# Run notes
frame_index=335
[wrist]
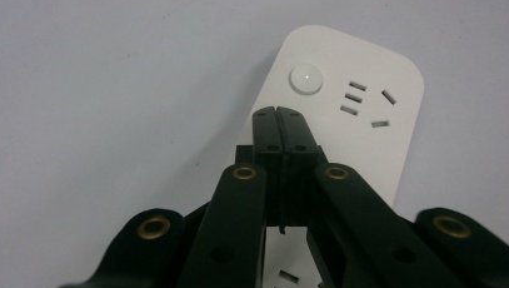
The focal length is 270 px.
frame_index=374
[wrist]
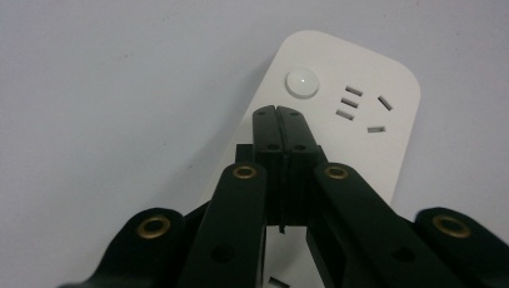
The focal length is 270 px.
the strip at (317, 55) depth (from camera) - 12.9 cm
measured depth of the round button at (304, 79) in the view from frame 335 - 12.3 cm
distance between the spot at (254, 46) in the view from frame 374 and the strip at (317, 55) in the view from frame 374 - 5.1 cm
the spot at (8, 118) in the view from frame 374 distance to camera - 14.7 cm
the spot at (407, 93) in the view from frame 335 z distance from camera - 12.3 cm
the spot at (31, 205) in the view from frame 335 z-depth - 13.7 cm
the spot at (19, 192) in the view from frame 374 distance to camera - 13.4 cm
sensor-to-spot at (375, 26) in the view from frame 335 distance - 17.0 cm
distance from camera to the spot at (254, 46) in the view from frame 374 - 16.6 cm
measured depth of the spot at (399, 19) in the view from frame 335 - 17.2 cm
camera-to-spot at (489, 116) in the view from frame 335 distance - 15.2 cm
